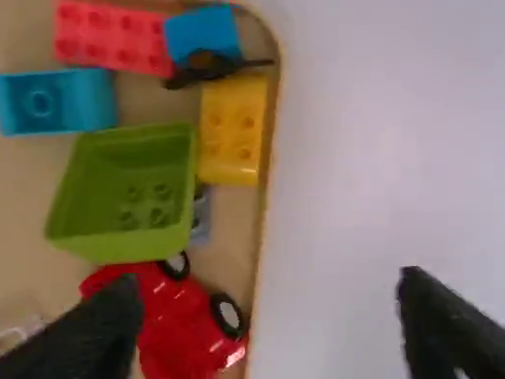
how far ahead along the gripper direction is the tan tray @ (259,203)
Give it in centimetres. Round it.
11 centimetres.

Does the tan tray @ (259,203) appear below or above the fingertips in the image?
Above.

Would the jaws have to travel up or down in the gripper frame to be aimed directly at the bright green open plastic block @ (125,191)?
Down.

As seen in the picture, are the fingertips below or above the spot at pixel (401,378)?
Above.

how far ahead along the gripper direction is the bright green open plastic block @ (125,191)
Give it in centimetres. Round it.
9 centimetres.

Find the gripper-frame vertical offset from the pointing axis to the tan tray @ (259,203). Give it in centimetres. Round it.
5 centimetres down.

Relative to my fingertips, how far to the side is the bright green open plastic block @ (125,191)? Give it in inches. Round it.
3 inches left.

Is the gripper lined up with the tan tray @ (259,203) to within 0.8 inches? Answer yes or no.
No.

